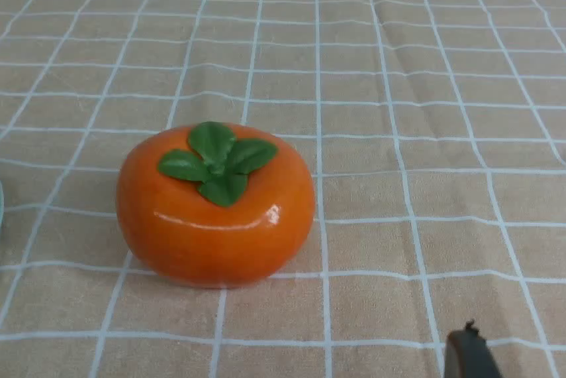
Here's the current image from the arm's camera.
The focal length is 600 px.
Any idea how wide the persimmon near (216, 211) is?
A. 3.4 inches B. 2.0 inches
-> A.
